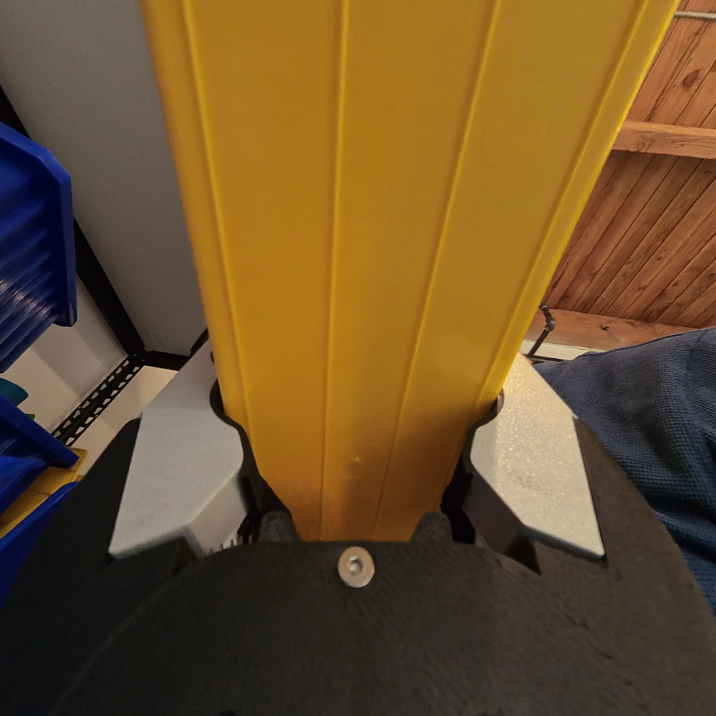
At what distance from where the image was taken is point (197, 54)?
48mm

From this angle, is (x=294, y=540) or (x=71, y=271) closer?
(x=294, y=540)

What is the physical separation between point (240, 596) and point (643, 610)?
0.207ft

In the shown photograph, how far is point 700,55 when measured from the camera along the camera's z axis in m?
1.439

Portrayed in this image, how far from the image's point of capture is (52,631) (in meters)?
0.045

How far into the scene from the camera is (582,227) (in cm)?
201.1

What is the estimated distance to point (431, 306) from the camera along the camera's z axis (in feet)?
0.234

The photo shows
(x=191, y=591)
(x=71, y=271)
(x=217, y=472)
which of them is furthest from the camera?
(x=71, y=271)

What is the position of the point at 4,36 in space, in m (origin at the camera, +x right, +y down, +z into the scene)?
(-0.540, -0.491, 0.459)

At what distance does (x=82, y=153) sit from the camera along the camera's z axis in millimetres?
567

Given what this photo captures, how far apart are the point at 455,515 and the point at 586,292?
113.50 inches

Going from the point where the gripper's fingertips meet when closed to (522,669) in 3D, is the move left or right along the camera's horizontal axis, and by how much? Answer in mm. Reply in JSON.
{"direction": "right", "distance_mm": 21}

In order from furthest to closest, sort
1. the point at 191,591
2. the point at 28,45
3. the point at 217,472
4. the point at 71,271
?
the point at 28,45, the point at 71,271, the point at 217,472, the point at 191,591

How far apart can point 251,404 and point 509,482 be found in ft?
0.226

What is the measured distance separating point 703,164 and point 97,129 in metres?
2.744

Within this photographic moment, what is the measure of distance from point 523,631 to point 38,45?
2.771 feet

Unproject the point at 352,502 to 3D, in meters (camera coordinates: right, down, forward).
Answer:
(-0.002, 0.054, 0.113)

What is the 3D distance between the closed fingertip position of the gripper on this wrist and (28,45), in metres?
0.758

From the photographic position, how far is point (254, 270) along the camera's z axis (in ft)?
0.217

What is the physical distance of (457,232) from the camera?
0.063 meters

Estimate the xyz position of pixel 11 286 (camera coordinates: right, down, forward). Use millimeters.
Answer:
(-302, -62, 261)

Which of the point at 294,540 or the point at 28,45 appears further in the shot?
the point at 28,45

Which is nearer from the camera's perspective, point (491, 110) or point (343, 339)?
point (491, 110)

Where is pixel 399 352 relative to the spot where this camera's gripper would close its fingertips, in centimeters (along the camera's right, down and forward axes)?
(1.1, 1.4, -7.3)

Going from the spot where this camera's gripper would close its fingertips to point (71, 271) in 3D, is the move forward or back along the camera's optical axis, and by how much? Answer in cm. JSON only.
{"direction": "forward", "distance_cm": 16.7}

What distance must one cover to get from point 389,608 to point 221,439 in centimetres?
5.3

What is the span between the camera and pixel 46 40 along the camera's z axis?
1.502 ft
